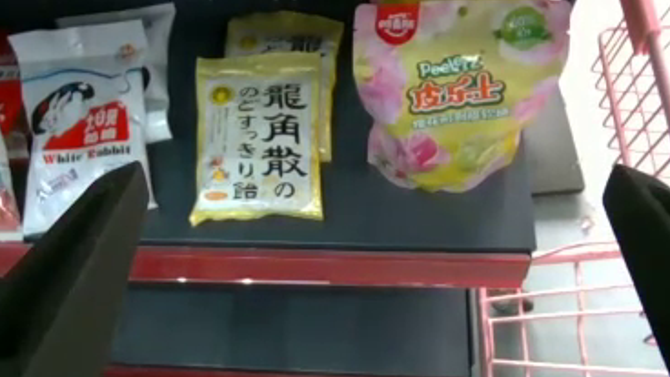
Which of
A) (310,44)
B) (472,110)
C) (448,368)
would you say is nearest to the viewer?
(472,110)

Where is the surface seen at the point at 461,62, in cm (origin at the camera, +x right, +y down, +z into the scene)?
(10.1, -10.0, 48.3)

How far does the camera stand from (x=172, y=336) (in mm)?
949

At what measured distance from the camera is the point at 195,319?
957 mm

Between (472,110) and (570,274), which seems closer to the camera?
(472,110)

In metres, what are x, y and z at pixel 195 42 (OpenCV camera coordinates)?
(-0.161, -0.167, 0.687)

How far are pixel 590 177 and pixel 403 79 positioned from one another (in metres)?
0.799

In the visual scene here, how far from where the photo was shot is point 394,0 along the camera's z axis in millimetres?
520

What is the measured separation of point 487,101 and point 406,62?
7.9 centimetres

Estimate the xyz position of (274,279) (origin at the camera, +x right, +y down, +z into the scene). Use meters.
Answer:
(-0.063, 0.093, 0.606)

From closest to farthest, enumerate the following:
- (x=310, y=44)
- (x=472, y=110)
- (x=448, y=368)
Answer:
(x=472, y=110) → (x=310, y=44) → (x=448, y=368)

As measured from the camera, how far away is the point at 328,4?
2.217 ft

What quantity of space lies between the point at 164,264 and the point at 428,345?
49.8 centimetres

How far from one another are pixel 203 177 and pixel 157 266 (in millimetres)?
103

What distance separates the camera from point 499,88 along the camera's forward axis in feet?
1.632

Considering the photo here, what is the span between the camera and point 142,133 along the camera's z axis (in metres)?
0.608

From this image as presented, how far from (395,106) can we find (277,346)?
1.813 ft

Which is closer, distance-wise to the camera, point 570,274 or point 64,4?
point 64,4

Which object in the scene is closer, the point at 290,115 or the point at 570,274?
the point at 290,115

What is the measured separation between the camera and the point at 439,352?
3.067 ft

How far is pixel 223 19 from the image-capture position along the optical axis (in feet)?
2.291

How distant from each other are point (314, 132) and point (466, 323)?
0.500 m

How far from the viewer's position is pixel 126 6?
2.270ft
